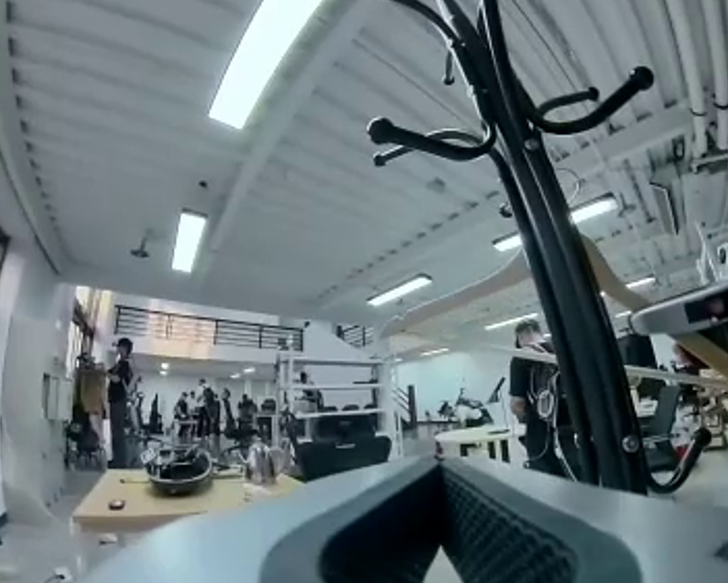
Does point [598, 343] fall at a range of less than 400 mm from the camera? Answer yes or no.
Yes
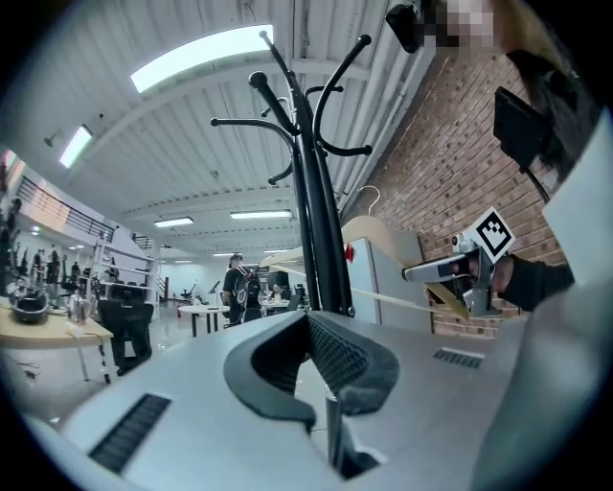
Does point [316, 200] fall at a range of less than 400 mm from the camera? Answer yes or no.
Yes
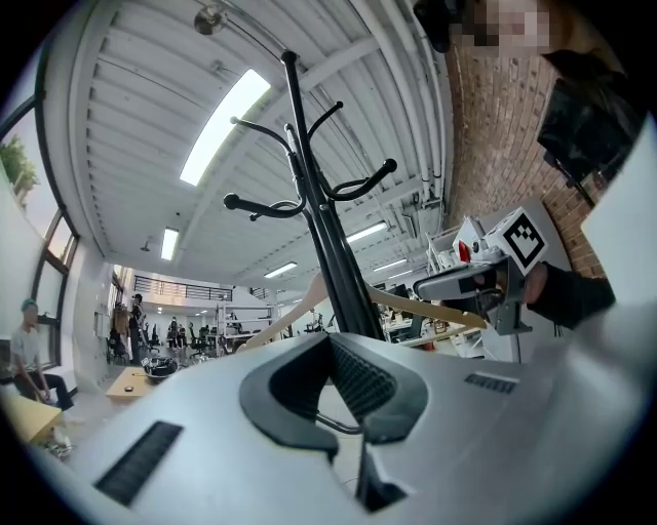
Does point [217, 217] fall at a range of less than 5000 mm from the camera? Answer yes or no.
Yes
